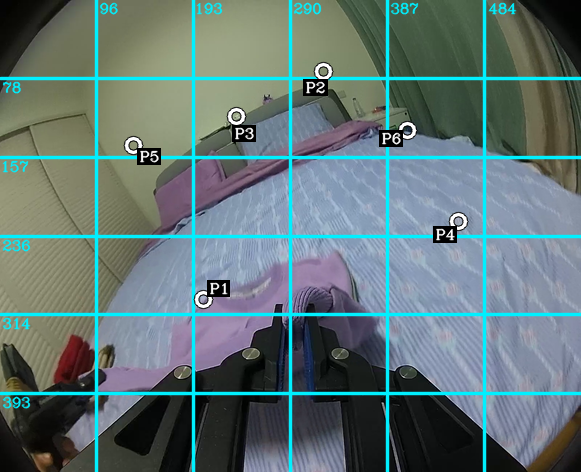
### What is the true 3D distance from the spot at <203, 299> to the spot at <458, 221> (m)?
0.52m

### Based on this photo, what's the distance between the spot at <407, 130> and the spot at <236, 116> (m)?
1.57m

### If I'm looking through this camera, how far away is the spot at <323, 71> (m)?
1.59m

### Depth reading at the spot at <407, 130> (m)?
1.62m

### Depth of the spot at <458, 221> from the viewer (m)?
0.30m

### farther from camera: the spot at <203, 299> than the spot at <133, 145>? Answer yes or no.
no

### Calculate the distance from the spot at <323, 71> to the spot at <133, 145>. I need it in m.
2.05m

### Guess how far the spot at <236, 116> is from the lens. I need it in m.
1.78m

